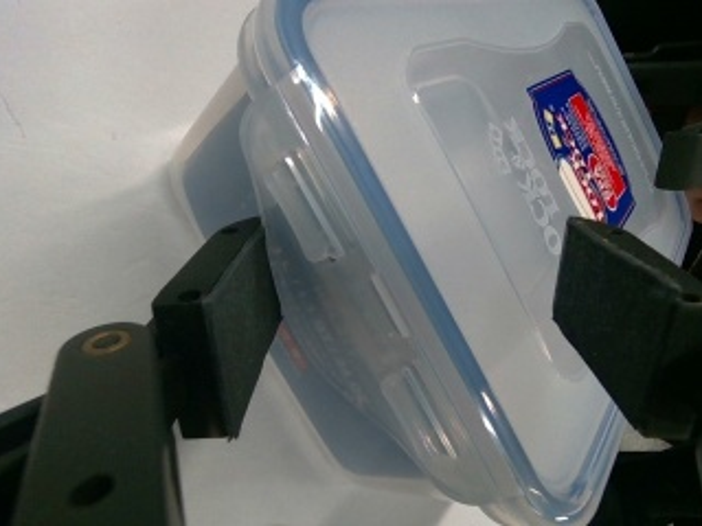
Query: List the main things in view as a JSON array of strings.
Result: ["clear plastic container with a lid", "red-and-blue label", "gripper fingers", "white surface"]
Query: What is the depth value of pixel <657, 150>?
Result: about 19.4 cm
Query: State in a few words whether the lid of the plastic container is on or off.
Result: On the container
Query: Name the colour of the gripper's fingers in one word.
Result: Black
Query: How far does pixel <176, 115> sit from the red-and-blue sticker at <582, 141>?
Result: about 12.3 cm
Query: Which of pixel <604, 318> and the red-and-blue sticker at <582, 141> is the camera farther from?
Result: the red-and-blue sticker at <582, 141>
